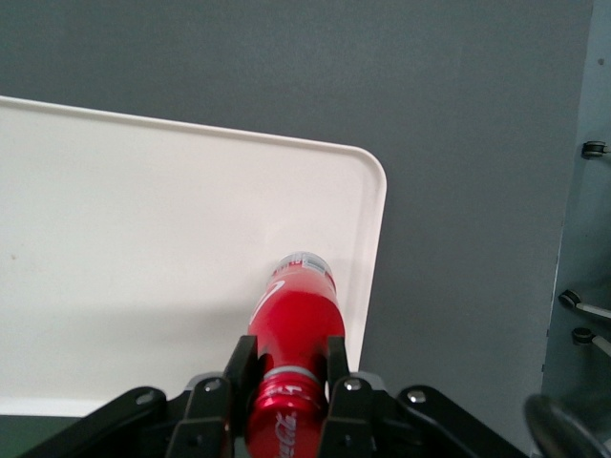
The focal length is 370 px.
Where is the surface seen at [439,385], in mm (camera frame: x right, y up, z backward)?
(129, -156, -364)

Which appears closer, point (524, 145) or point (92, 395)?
point (92, 395)

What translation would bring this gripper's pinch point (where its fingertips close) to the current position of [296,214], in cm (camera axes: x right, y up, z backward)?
(-0.2, 6.7, -16.8)

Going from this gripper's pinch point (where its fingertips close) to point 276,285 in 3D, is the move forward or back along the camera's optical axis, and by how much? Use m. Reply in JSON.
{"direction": "forward", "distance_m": 0.058}

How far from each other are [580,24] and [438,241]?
0.240m

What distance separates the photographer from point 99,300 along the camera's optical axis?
31.0 cm

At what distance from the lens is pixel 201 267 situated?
0.318m

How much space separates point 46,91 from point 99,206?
0.097 meters

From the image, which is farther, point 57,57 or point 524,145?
point 524,145

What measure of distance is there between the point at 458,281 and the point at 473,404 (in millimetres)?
132

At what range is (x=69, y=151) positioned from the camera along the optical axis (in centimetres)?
29.2

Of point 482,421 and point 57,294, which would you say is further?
point 482,421

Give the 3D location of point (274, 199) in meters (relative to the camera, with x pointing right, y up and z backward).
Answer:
(-0.031, 0.026, -0.319)

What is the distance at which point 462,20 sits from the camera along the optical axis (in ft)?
1.054

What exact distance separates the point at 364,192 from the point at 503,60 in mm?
176

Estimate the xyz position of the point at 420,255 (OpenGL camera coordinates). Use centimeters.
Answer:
(10.4, -2.4, -34.5)

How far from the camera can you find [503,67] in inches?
13.08

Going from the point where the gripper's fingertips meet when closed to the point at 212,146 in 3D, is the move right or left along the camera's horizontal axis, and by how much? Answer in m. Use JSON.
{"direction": "left", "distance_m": 0.072}

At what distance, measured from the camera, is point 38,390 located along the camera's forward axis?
312mm

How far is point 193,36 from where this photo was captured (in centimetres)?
29.3

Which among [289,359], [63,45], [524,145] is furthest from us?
[524,145]

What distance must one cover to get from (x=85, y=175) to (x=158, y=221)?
0.068 meters

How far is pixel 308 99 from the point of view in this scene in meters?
0.312

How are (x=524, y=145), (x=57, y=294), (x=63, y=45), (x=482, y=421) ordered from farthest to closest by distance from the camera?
(x=482, y=421)
(x=524, y=145)
(x=57, y=294)
(x=63, y=45)

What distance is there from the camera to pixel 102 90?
0.289 m

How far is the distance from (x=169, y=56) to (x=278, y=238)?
0.172 m

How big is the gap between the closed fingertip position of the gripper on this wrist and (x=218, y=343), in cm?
19.4
